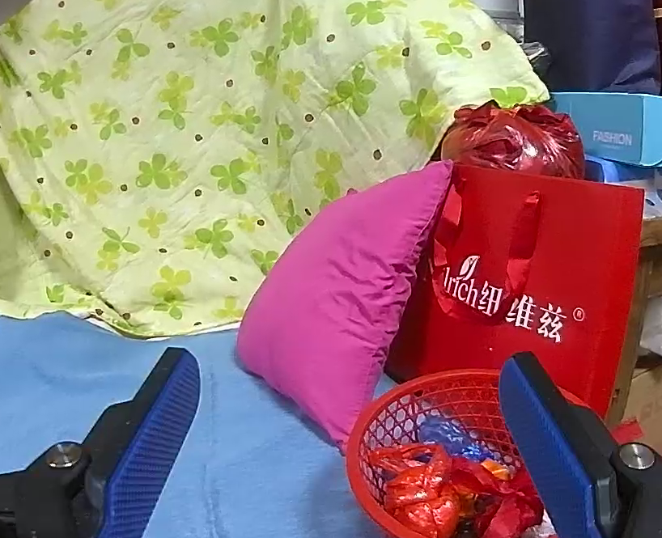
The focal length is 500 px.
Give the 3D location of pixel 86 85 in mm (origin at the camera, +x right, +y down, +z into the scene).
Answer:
(-652, -468, 1133)

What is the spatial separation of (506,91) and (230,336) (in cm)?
69.9

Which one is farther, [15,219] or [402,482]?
[15,219]

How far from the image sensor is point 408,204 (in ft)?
2.089

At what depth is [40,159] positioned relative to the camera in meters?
1.112

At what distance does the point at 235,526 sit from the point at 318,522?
9.0cm

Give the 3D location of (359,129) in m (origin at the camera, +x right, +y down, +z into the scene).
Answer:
(0.056, -0.271, 0.946)

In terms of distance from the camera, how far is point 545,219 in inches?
19.27

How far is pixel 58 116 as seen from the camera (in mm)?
1119

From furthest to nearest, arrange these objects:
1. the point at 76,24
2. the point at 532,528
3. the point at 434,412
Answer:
the point at 76,24 > the point at 434,412 > the point at 532,528

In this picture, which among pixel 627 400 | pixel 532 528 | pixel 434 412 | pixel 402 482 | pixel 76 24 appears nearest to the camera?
pixel 532 528

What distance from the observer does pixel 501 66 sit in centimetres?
79.4

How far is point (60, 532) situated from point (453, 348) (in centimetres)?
58.9

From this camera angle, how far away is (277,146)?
1.161 m

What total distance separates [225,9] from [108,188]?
0.559m

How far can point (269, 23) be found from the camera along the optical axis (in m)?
1.175

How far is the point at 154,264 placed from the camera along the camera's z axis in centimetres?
114.3

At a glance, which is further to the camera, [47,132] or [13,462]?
[47,132]

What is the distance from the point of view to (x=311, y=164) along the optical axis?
1.061m

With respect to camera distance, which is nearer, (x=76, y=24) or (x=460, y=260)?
(x=460, y=260)

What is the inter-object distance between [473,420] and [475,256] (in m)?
0.200

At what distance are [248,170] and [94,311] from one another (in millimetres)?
523

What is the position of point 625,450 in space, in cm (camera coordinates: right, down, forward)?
(6.1, 4.0, 8.6)
